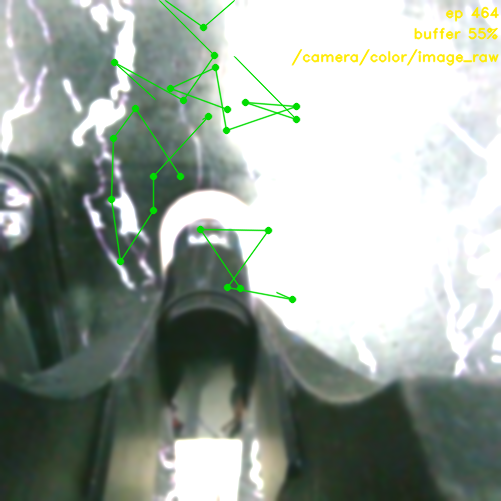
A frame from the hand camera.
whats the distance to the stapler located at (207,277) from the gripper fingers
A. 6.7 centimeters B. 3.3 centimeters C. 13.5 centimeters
B
